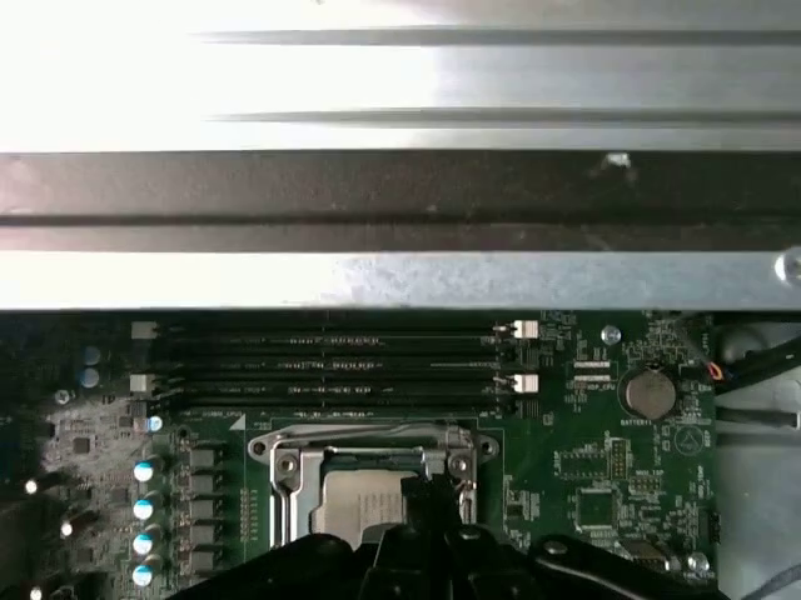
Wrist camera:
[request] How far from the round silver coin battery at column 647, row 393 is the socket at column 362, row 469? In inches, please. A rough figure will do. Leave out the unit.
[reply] 5
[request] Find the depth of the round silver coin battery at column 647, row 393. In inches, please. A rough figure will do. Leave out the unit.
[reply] 8
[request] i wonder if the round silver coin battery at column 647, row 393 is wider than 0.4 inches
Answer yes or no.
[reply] Yes.
